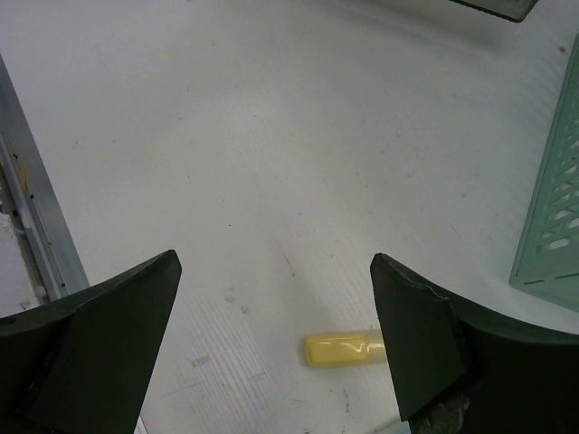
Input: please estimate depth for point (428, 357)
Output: 0.091 m.
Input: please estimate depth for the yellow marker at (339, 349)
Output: 0.259 m.
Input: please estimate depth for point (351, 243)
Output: 0.293 m.
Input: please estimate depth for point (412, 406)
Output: 0.104 m.
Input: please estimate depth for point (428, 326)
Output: 0.091 m.
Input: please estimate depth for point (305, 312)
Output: 0.281 m.
